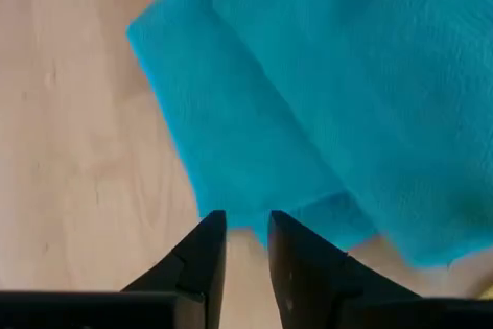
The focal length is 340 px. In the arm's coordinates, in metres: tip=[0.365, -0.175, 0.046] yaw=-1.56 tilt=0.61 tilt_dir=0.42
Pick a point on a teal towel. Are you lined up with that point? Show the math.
Teal towel: pixel (300, 127)
Spot straight below the gripper: (267, 229)
Gap right in the image ≈ 0.017 m
Gap up in the image ≈ 0.045 m
Image right, in the arm's axes = (cos(yaw), sin(yaw)) = (cos(-1.56), sin(-1.56)) = (0.011, -1.000)
Image up, in the arm's axes = (-sin(yaw), cos(yaw)) = (1.000, 0.011)
Move = gap right * image right + gap up * image up = 0.017 * (0.011, -1.000) + 0.045 * (1.000, 0.011) = (0.045, -0.017) m
Goal = tip + move = (0.365, -0.175) + (0.045, -0.017) = (0.410, -0.192) m
Length of the move = sqrt(0.045^2 + (-0.017)^2) = 0.048 m
Lined up (within 0.02 m)? 0.048 >= 0.02, so no
